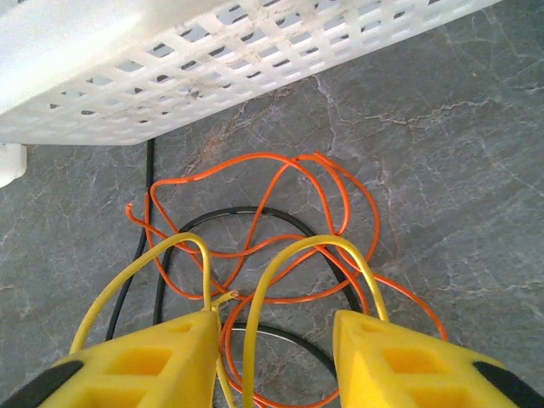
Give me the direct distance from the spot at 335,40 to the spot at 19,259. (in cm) Going straight from the spot at 335,40 to the spot at 19,259 covers 22.9 cm.
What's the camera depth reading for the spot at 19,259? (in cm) The spot at 19,259 is at a depth of 21.1 cm.
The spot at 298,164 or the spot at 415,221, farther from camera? Of the spot at 298,164 and the spot at 415,221, the more remote from the camera is the spot at 298,164.
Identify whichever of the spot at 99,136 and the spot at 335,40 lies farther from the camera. Of the spot at 99,136 and the spot at 335,40, the more remote from the camera is the spot at 99,136.
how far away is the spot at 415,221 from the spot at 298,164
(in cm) The spot at 298,164 and the spot at 415,221 are 5.4 cm apart.
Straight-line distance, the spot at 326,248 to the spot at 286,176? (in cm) In the real scene, the spot at 326,248 and the spot at 286,176 are separated by 3.7 cm, point to point.
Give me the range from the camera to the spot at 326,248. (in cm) The camera is separated from the spot at 326,248 by 13.7 cm.
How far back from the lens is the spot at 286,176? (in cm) The depth of the spot at 286,176 is 15.1 cm.
